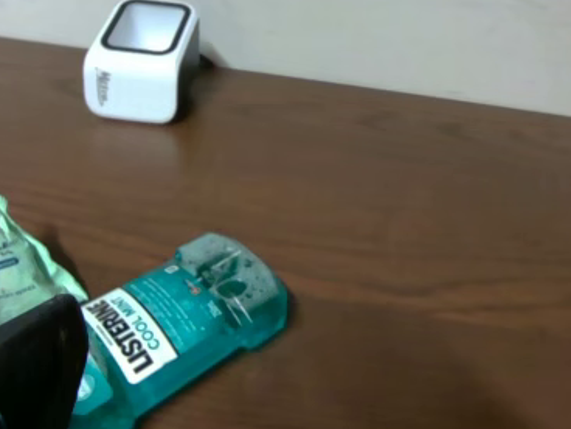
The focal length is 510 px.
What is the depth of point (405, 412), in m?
0.261
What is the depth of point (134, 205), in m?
0.379
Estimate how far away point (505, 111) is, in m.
0.600
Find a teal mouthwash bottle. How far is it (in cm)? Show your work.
Pixel: (200, 310)
Edge pixels: (124, 286), (189, 381)
Apparent size = √((189 - 124)² + (381 - 286)²) = 115 px
Physical size ≈ 6.2 cm
Distance from the camera = focal length · physical size / apparent size = 510 · 6.2 / 115 = 27.5 cm
